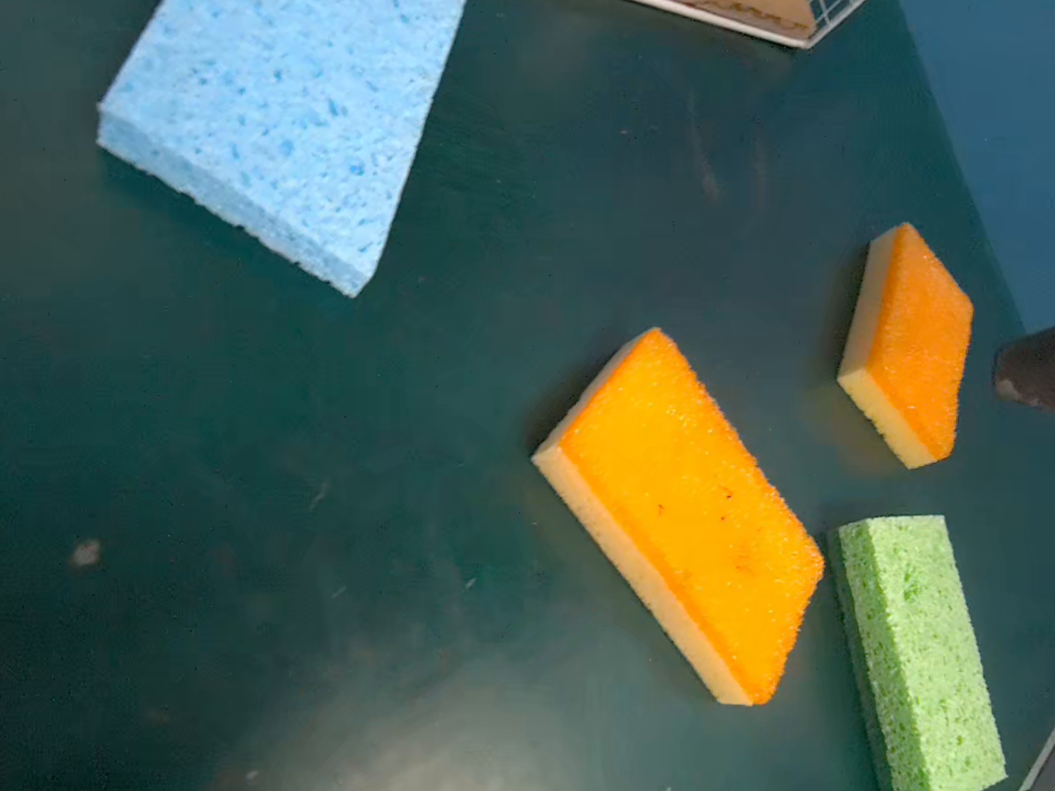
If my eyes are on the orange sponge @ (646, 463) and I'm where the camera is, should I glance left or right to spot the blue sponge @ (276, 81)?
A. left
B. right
A
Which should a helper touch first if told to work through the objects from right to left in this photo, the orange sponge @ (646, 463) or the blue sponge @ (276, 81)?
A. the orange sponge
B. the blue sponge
A
